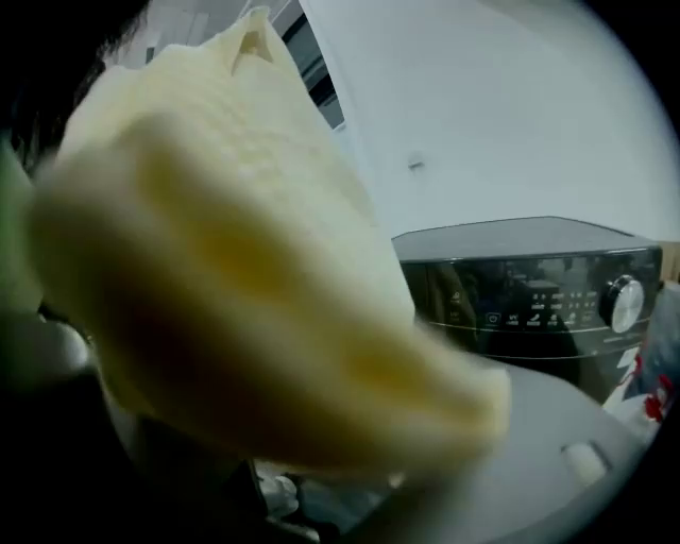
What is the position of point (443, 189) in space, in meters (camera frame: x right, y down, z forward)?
(0.553, -0.410, 0.695)

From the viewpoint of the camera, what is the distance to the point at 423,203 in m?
0.792

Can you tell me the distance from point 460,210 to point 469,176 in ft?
0.576

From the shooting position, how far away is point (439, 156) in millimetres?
645

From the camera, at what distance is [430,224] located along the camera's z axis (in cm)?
80.2

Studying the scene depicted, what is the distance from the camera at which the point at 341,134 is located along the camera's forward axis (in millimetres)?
1283

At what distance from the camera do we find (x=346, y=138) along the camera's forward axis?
1.267 m

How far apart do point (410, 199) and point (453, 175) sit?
0.261m

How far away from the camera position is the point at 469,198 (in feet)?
2.041

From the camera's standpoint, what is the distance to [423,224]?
32.69 inches

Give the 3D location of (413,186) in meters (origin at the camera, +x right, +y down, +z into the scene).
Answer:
(0.431, -0.461, 0.794)

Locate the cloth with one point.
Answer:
(244, 265)

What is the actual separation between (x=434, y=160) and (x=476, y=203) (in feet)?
1.006

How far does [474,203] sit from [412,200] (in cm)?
32.8

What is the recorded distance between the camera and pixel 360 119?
2.707 ft
